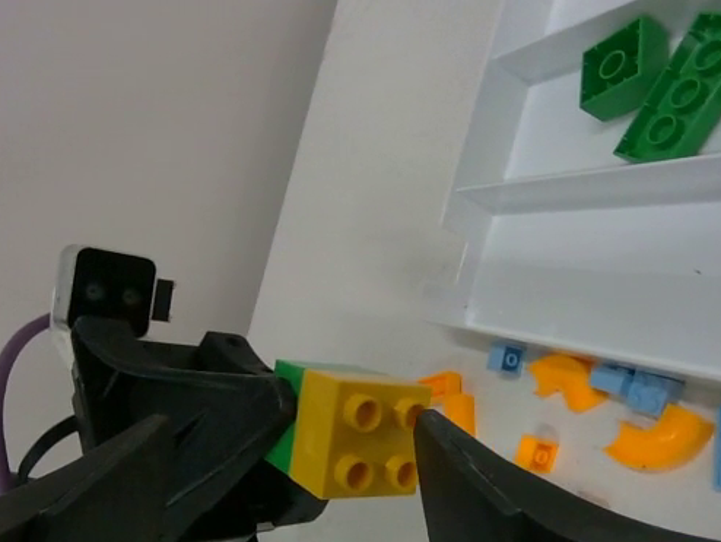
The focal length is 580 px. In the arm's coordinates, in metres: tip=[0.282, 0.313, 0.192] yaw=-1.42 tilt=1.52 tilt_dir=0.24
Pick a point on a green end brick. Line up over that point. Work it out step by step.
Green end brick: at (623, 66)
Spot straight below the gripper: (314, 428)
Offset right in the picture ≈ 0.064 m
Offset up in the picture ≈ 0.183 m
Picture right, in the arm's axes = (cos(yaw), sin(yaw)) = (cos(-1.42), sin(-1.42)) = (0.150, -0.989)
Picture up, in the arm's axes = (-sin(yaw), cos(yaw)) = (0.989, 0.150)
Move = offset right × picture right + offset up × picture up = 0.064 × (0.150, -0.989) + 0.183 × (0.989, 0.150) = (0.191, -0.036) m
Goal = tip + move = (0.282, 0.313) + (0.191, -0.036) = (0.473, 0.277) m
Distance to move = √(0.191² + (-0.036)²) = 0.194 m
Lined up already (within 0.02 m)? 0.194 ≥ 0.02, so no
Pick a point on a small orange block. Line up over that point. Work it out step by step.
Small orange block: at (536, 455)
Spot straight below the gripper: (314, 428)
Offset right in the picture ≈ -0.051 m (measured in the arm's xy plane; from this camera angle, the point appears right of the landing spot)
Offset up in the picture ≈ 0.042 m (measured in the arm's xy plane; from this camera angle, the point appears below the landing spot)
Picture right, in the arm's axes = (cos(yaw), sin(yaw)) = (cos(-1.42), sin(-1.42)) = (0.150, -0.989)
Picture up, in the arm's axes = (-sin(yaw), cos(yaw)) = (0.989, 0.150)
Move = offset right × picture right + offset up × picture up = -0.051 × (0.150, -0.989) + 0.042 × (0.989, 0.150) = (0.034, 0.057) m
Goal = tip + move = (0.282, 0.313) + (0.034, 0.057) = (0.316, 0.370) m
Distance to move = √(0.034² + 0.057²) = 0.066 m
Lined up already (within 0.02 m)? 0.066 ≥ 0.02, so no
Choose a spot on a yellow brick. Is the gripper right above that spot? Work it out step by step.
Yellow brick: at (355, 439)
Spot straight below the gripper: (314, 428)
Offset right in the picture ≈ 0.006 m
Offset up in the picture ≈ -0.004 m
Picture right, in the arm's axes = (cos(yaw), sin(yaw)) = (cos(-1.42), sin(-1.42)) = (0.150, -0.989)
Picture up, in the arm's axes = (-sin(yaw), cos(yaw)) = (0.989, 0.150)
Move = offset right × picture right + offset up × picture up = 0.006 × (0.150, -0.989) + (-0.004) × (0.989, 0.150) = (-0.003, -0.007) m
Goal = tip + move = (0.282, 0.313) + (-0.003, -0.007) = (0.279, 0.306) m
Distance to move = √((-0.003)² + (-0.007)²) = 0.008 m
Lined up (within 0.02 m)? 0.008 < 0.02, so yes
